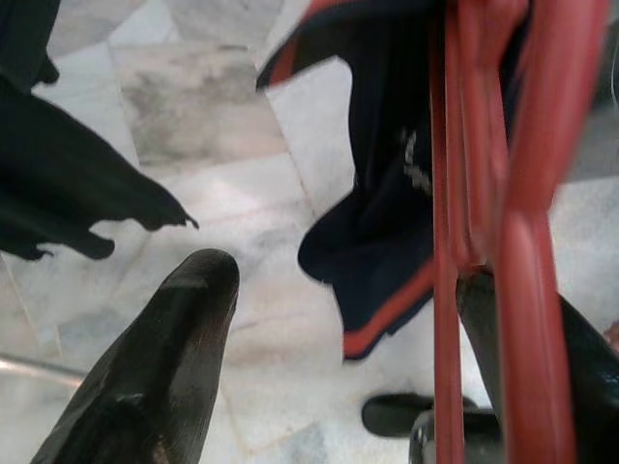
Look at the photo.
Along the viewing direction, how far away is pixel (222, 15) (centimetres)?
94.2
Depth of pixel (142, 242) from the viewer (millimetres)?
797
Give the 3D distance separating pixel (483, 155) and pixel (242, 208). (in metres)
0.734
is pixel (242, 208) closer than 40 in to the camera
yes
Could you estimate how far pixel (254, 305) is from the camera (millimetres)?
739
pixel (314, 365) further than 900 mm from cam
no
